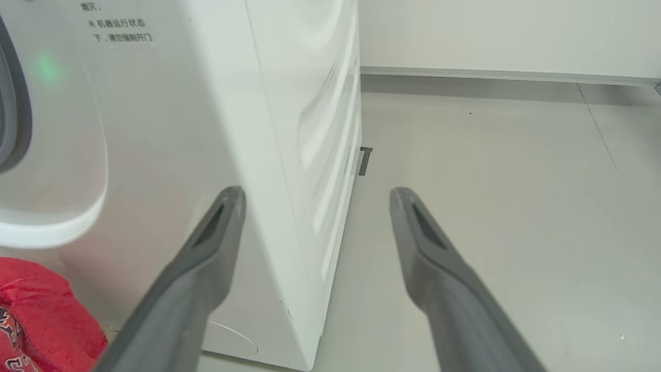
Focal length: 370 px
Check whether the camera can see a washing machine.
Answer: Yep.
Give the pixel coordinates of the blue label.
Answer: The camera can't see the blue label from here.
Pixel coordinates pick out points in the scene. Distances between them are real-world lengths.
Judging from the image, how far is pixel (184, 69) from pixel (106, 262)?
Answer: 0.235 m.
